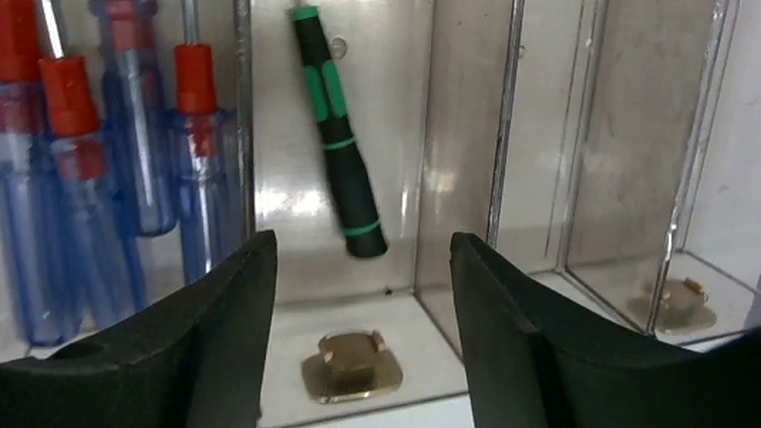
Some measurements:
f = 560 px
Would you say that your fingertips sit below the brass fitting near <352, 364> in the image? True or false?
False

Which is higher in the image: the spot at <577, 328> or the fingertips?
The fingertips

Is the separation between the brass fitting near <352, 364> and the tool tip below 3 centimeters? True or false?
False

